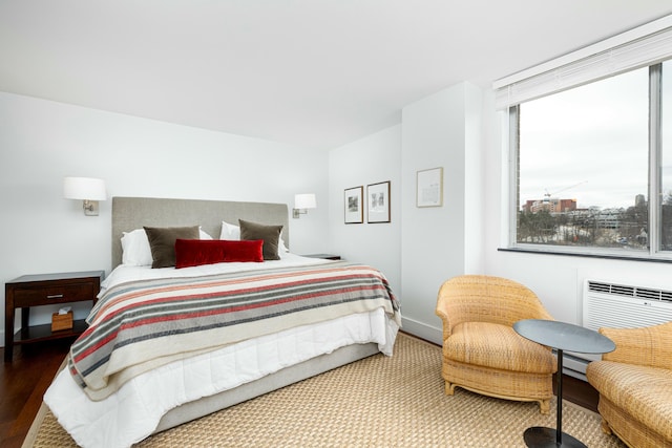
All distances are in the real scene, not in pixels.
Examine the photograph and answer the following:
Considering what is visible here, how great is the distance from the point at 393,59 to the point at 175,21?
5.17 ft

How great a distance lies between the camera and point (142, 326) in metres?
1.59

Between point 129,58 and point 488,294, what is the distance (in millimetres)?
3394

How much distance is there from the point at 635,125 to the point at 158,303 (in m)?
3.46

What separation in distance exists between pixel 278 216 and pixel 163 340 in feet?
9.89

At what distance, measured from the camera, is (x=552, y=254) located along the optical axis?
2508 mm

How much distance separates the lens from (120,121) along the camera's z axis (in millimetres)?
3502

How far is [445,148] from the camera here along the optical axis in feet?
9.67

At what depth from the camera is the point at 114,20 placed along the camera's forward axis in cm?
192

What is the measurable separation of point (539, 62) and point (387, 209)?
85.4 inches

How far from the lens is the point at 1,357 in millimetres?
2686

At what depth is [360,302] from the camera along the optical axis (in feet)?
8.18

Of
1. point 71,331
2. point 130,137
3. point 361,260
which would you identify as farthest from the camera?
point 361,260

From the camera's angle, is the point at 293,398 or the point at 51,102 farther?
the point at 51,102

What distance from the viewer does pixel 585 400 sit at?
2.04 meters

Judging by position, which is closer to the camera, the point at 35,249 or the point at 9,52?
the point at 9,52

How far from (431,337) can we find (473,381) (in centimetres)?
106

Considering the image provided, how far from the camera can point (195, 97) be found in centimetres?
306

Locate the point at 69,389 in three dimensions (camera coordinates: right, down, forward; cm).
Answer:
(-134, 84, 152)

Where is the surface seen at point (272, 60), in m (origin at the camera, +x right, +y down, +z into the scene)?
(-0.51, -1.32, 2.42)

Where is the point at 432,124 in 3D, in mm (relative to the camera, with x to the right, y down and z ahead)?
(984, -1021, 3080)

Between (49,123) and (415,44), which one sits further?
(49,123)

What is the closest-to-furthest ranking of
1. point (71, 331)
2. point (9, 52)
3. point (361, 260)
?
point (9, 52), point (71, 331), point (361, 260)
